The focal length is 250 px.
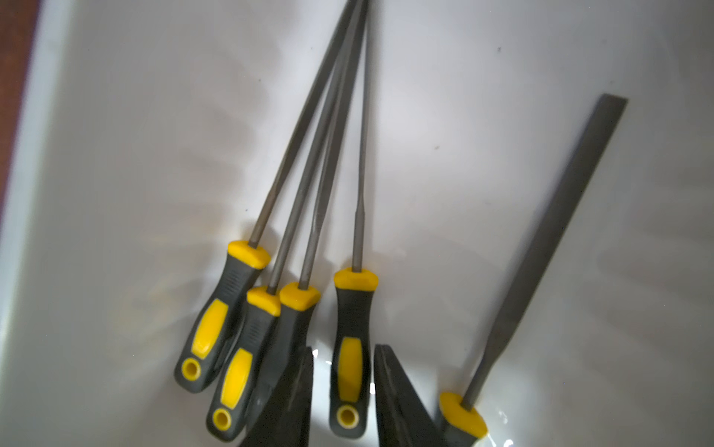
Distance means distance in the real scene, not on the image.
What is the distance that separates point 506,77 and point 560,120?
0.077 feet

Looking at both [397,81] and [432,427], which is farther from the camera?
[397,81]

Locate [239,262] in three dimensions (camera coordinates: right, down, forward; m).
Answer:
(-0.045, 0.016, 0.103)

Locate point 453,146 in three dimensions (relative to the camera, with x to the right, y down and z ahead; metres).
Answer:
(0.039, -0.026, 0.093)

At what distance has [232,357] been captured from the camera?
0.10 m

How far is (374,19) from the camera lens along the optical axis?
0.306 ft

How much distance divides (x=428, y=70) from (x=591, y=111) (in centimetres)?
5.7

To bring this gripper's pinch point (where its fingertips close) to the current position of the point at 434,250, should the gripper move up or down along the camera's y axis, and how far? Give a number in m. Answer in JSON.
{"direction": "up", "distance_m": 0.040}

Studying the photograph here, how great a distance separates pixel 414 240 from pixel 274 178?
6.1 cm

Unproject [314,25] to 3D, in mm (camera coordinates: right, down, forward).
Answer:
(-13, -70, 95)

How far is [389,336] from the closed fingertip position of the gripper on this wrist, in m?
0.02

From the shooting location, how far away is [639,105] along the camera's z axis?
3.35 inches

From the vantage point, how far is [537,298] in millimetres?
94

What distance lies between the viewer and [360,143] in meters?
0.10

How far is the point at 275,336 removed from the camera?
0.326ft

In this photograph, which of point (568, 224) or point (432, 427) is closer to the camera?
point (432, 427)

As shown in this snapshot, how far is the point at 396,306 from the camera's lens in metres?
0.10

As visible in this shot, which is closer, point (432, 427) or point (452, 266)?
point (432, 427)

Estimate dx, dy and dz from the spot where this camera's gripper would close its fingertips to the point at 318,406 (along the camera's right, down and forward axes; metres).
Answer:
(-0.014, 0.025, 0.015)

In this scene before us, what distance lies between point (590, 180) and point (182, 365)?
6.79 inches

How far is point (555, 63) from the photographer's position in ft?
0.28

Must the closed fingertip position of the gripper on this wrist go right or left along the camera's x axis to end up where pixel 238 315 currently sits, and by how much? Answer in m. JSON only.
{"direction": "left", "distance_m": 0.048}

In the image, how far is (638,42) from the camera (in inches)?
3.30
